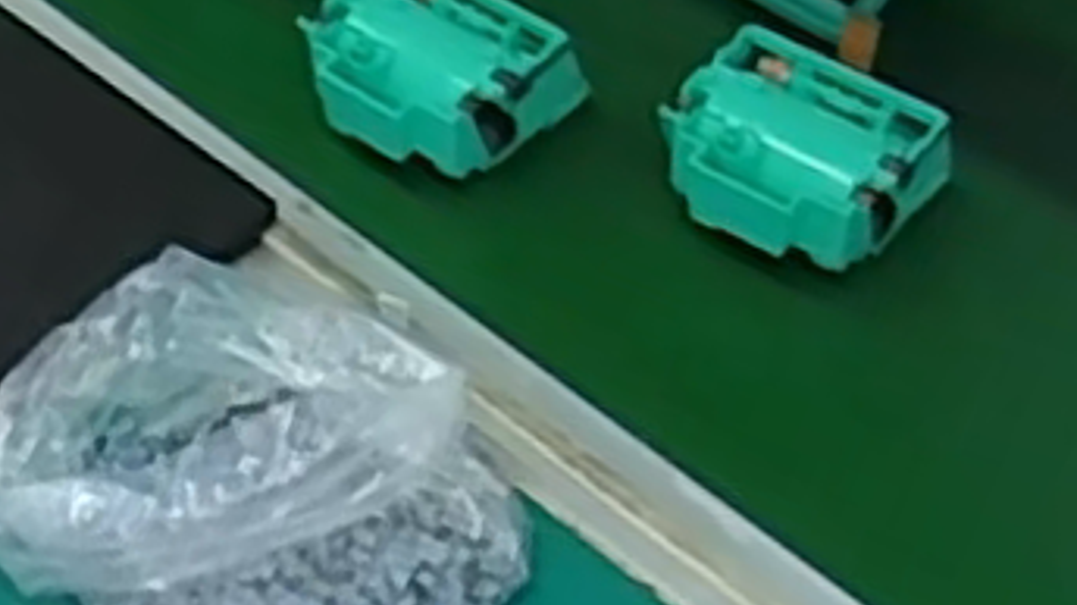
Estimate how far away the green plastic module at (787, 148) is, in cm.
58.6
